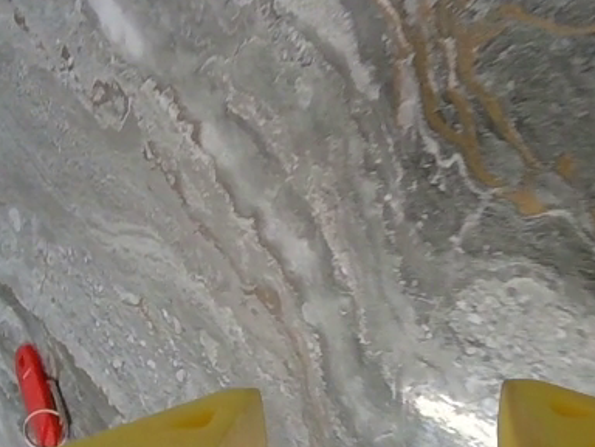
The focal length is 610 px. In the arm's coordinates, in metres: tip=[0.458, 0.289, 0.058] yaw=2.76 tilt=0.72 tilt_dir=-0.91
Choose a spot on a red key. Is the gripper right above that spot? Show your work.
Red key: pixel (47, 422)
Where the gripper would land: (492, 338)
Error right in the picture ≈ -0.199 m
Error up in the picture ≈ -0.077 m
Picture right, in the arm's axes = (cos(yaw), sin(yaw)) = (cos(2.76), sin(2.76)) = (-0.928, 0.372)
Picture up, in the arm's axes = (-sin(yaw), cos(yaw)) = (-0.372, -0.928)
Move = error right × picture right + error up × picture up = -0.199 × (-0.928, 0.372) + (-0.077) × (-0.372, -0.928) = (0.213, -0.003) m
Target = tip + move = (0.458, 0.289) + (0.213, -0.003) = (0.671, 0.286) m
Distance to move = √(0.213² + (-0.003)²) = 0.213 m
Lined up (within 0.02 m)? 0.213 ≥ 0.02, so no
